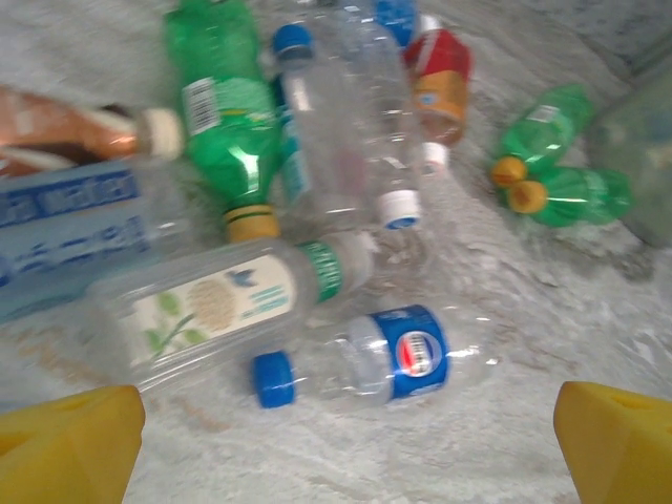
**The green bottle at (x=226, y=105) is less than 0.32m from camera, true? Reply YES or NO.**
YES.

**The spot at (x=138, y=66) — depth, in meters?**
Somewhere near 0.282m.

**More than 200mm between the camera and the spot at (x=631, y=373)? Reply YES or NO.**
YES.

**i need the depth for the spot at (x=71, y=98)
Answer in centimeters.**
About 25.4cm from the camera.

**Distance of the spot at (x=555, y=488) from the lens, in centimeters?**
Around 33.0cm.

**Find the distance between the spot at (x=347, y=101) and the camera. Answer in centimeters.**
Somewhere near 30.3cm.

